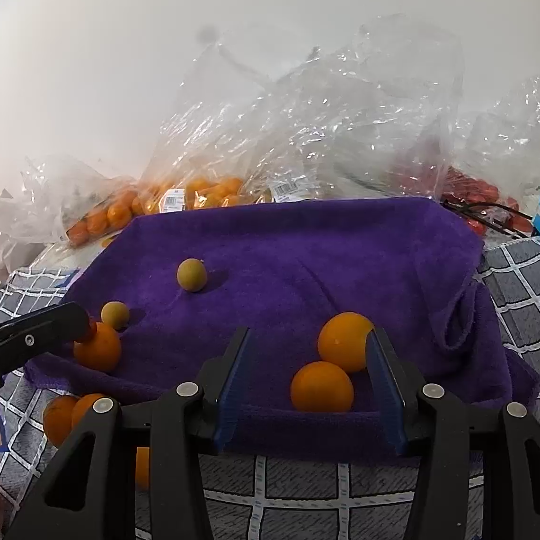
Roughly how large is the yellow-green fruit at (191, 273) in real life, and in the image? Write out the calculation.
True span ~ 2.8 cm
Opposite edges: (191, 258), (191, 292)
Apparent span = 292 - 258 = 34 px
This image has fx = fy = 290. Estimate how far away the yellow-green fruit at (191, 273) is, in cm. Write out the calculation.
Distance = focal length * true span / apparent span = 290 * 2.8 / 34 = 23.9 cm
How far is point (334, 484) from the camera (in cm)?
11.0
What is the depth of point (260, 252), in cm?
26.5
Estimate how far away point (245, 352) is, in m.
0.097
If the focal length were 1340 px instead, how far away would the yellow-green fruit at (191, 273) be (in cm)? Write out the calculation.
Distance = focal length * true span / apparent span = 1340 * 2.8 / 34 = 110.4 cm
